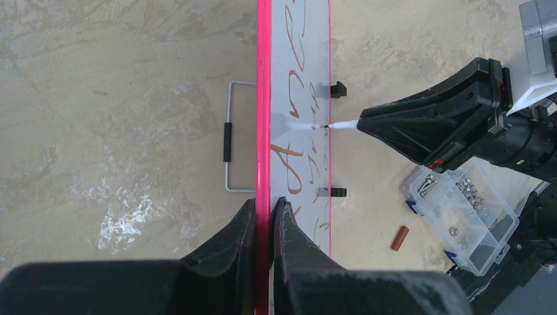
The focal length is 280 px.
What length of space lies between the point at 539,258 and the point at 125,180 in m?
0.742

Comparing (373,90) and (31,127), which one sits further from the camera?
(373,90)

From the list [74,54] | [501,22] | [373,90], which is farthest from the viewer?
[501,22]

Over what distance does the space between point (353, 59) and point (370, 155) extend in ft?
0.514

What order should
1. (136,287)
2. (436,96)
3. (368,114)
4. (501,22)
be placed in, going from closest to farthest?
(136,287) < (436,96) < (368,114) < (501,22)

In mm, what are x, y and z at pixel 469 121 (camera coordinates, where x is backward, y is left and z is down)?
(-237, -159, -33)

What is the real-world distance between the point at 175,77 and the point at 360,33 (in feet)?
0.982

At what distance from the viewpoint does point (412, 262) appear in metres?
0.468

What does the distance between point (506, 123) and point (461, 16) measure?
1.390 feet

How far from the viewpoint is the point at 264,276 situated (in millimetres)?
110

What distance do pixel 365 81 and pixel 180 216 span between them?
0.346 m

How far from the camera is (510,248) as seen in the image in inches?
20.57

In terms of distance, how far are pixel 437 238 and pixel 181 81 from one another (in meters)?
0.481

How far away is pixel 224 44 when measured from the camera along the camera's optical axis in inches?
15.42

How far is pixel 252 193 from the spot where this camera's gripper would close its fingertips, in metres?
0.250

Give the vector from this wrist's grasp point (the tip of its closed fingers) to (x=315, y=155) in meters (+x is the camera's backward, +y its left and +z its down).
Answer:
(-0.113, -0.038, -0.028)

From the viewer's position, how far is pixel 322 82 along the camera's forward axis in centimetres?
31.5

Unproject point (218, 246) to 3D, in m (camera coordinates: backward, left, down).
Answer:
(-0.086, 0.020, 0.026)

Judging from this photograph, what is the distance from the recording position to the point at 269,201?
122 mm

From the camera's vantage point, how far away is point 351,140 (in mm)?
444

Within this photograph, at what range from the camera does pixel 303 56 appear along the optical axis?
0.205 metres

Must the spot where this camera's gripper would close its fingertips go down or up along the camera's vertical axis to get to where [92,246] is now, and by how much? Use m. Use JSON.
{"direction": "down", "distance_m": 0.079}

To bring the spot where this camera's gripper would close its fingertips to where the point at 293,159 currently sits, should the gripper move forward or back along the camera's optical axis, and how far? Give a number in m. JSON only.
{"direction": "forward", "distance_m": 0.025}

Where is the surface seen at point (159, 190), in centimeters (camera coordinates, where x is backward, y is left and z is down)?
(-35.8, 15.8, 3.9)

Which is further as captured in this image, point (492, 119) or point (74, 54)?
point (74, 54)

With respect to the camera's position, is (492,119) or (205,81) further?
(205,81)

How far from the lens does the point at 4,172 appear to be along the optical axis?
12.30 inches
